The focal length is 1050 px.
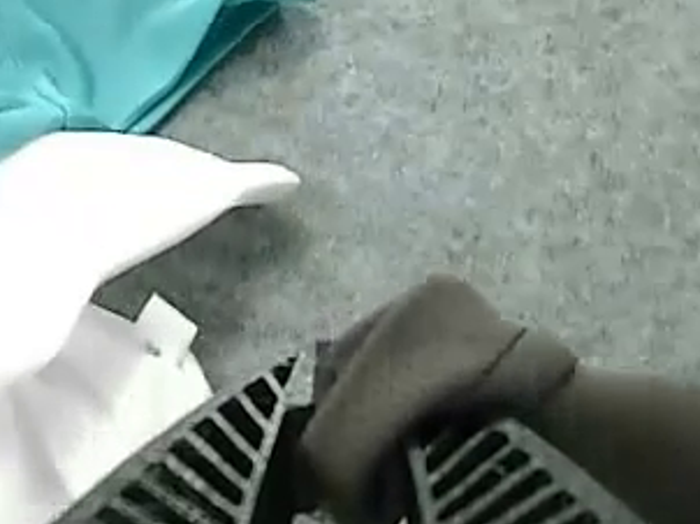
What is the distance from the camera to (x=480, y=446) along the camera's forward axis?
112 mm

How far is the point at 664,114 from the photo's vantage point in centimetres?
29.9

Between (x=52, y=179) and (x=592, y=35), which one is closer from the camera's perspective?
(x=52, y=179)

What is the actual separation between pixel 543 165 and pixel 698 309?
2.28 inches

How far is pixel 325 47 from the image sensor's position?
318mm

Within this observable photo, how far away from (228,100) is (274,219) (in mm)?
43

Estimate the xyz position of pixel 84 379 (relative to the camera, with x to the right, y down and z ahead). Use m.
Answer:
(-0.065, 0.028, 0.264)

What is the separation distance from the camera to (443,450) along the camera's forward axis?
11.5 cm

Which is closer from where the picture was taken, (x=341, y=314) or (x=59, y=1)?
(x=341, y=314)

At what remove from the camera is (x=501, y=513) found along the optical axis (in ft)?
0.330

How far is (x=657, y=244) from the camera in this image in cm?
28.0

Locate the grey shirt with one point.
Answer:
[659, 464]

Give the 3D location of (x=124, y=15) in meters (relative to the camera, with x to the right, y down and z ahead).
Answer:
(-0.067, -0.073, 0.313)

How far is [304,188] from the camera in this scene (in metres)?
0.296

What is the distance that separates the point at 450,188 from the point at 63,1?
0.422 ft

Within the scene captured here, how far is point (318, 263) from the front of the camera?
0.934 ft

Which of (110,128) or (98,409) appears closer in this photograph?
(98,409)

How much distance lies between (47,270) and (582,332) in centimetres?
13.4
